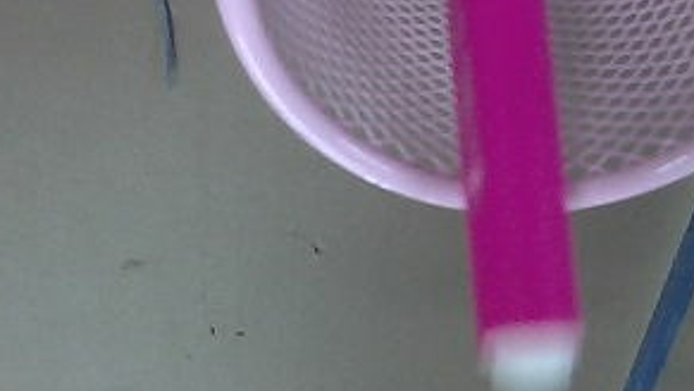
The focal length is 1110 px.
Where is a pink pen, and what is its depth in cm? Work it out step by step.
Location: (499, 22)
Edges: (452, 42), (547, 33)
Size in the image = sqrt((547 - 452)^2 + (42 - 33)^2) = 95 px
Physical size: about 1.4 cm
Distance from the camera = focal length * physical size / size in the image = 1110 * 1.4 / 95 = 16.4 cm
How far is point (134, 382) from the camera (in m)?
0.35
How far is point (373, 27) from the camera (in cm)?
19.2
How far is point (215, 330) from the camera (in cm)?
34.0
